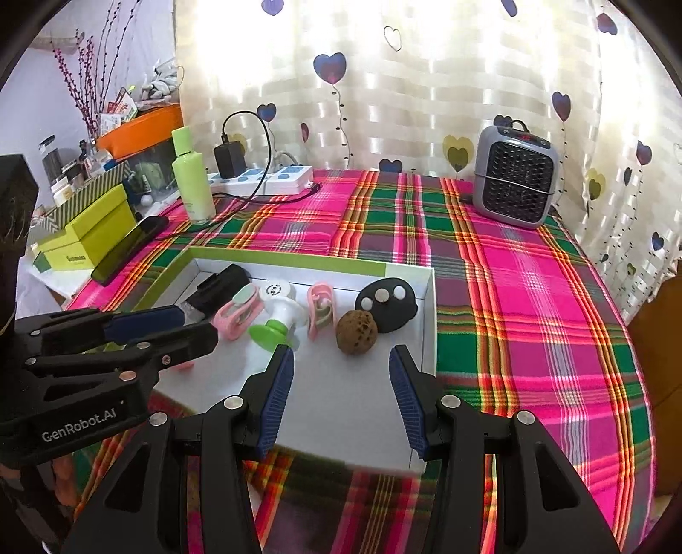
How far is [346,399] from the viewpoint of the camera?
0.158 metres

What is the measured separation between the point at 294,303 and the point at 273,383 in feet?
0.312

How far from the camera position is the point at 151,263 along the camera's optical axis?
292 mm

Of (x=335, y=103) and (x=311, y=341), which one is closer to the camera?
(x=311, y=341)

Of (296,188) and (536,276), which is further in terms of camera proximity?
(296,188)

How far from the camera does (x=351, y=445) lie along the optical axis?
135 mm

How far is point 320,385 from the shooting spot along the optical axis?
0.546 feet

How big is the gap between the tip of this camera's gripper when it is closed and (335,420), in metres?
0.050

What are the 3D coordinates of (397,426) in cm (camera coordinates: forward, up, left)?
(14.1, -8.6, -3.6)

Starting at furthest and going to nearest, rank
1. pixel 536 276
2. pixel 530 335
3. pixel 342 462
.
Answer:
pixel 536 276 → pixel 530 335 → pixel 342 462

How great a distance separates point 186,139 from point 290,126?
0.850ft

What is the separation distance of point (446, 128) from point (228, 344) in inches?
19.55

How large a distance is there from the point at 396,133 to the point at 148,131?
512 millimetres

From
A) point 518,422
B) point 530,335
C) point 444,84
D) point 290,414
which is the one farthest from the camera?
point 444,84

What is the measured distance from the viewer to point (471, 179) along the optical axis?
43.2 cm

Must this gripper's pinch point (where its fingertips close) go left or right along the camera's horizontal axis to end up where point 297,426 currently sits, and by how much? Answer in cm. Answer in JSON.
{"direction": "left", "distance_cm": 2.7}

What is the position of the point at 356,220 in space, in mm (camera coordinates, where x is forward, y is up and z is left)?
(322, 83, -22)

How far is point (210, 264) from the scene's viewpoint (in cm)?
25.1

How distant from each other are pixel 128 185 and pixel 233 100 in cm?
32.2

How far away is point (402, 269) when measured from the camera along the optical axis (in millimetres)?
198

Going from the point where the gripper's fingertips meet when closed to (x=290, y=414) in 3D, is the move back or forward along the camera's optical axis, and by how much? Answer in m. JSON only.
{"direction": "forward", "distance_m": 0.023}

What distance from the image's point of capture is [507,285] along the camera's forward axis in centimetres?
22.0

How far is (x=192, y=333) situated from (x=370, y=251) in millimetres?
193

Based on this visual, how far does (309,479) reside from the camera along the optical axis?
120mm

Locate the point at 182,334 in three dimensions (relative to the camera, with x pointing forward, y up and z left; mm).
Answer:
(114, -24, 79)

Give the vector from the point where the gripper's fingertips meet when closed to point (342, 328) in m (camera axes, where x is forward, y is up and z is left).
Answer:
(0.041, 0.009, -0.001)

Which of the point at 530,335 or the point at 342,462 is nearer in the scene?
the point at 342,462
